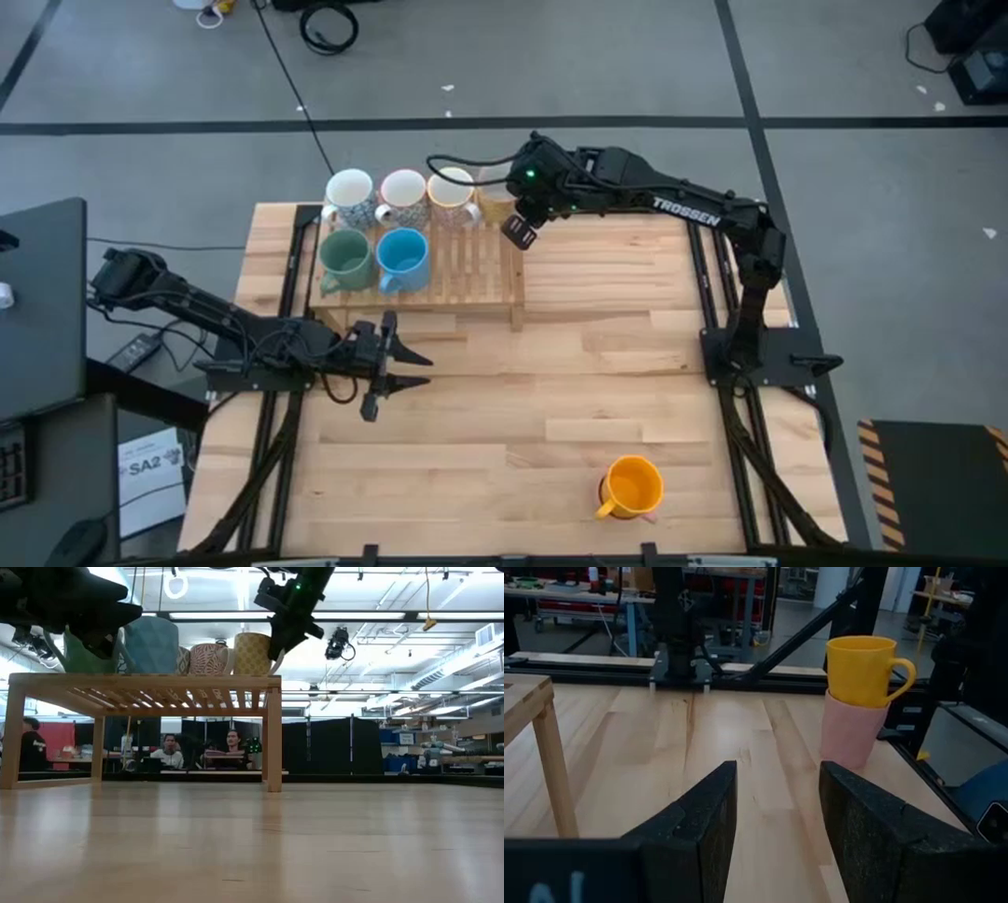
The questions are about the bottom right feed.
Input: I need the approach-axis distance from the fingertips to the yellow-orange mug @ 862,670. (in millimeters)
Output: 316 millimeters.
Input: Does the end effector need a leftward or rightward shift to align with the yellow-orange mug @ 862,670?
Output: Right.
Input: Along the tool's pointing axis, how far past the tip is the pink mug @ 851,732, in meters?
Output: 0.324 meters.
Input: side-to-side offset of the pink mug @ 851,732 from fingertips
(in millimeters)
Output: Right by 122 millimeters.
